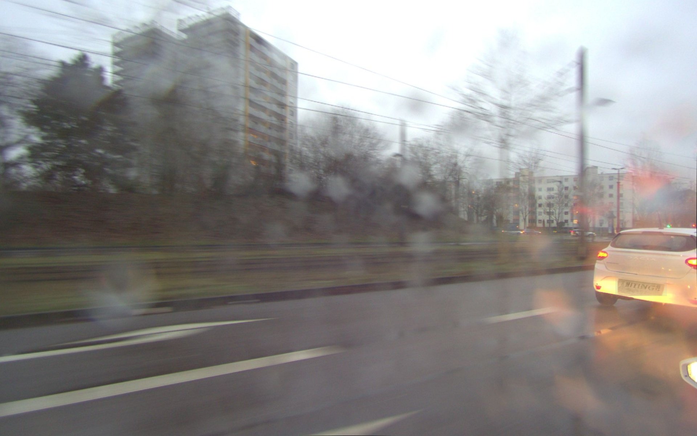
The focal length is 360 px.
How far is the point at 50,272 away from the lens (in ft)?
25.9

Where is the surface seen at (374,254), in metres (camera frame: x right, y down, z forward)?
(0.90, 1.26, 13.96)

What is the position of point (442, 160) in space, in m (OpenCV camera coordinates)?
(7.14, -4.53, 27.93)

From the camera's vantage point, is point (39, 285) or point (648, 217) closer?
point (648, 217)

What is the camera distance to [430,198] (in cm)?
5196

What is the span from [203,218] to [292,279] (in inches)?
956

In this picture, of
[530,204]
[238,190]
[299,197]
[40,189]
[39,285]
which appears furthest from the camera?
[299,197]

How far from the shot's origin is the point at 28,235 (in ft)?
72.0

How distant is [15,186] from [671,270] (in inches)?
1462

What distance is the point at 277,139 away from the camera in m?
38.2

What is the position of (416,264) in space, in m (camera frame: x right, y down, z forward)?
(1.98, 1.27, 10.83)

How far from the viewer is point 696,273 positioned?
527cm

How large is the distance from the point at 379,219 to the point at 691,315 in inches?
1434

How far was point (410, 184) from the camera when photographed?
50433 millimetres

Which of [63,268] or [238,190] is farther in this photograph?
[238,190]

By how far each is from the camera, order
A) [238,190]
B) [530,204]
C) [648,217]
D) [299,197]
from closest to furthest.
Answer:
1. [648,217]
2. [530,204]
3. [238,190]
4. [299,197]

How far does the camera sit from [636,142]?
1775 cm

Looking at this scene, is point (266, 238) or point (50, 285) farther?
point (266, 238)

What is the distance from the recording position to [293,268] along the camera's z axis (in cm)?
965

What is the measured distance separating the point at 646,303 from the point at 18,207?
32955mm

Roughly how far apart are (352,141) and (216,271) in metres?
14.6

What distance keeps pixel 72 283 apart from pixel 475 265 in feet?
31.2

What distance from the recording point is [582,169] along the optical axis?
1442cm
